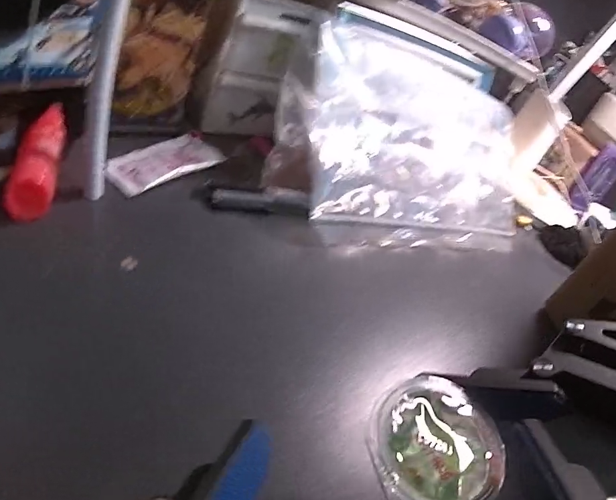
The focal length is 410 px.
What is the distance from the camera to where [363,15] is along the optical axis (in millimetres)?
288

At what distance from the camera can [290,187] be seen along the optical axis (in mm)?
292

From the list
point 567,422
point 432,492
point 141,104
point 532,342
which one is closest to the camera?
point 432,492

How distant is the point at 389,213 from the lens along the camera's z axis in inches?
11.64

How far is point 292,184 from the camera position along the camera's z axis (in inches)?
11.47

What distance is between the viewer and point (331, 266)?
261mm

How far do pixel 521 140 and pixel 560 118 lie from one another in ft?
0.205

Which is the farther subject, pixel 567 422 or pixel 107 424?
pixel 567 422

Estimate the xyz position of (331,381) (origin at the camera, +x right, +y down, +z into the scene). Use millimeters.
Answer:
(10, 64, 196)

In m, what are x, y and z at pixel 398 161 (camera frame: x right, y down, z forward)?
(0.065, -0.068, 0.300)

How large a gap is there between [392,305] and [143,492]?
0.180 m

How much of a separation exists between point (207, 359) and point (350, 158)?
164 mm

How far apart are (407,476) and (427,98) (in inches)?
11.72

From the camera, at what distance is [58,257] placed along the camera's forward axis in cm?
19.8

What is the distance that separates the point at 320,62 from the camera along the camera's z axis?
26.4 cm

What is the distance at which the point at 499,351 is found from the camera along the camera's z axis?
251mm

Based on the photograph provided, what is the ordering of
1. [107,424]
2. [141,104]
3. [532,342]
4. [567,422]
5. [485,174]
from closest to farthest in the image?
[107,424] → [567,422] → [532,342] → [141,104] → [485,174]

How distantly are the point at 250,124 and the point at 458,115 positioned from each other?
180mm

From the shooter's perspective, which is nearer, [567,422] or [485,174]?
[567,422]

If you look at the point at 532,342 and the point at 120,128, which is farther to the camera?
the point at 120,128

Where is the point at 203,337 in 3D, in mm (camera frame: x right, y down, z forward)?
(-52, 41, 192)

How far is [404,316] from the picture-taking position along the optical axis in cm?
24.7

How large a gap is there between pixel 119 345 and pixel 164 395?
3.3cm
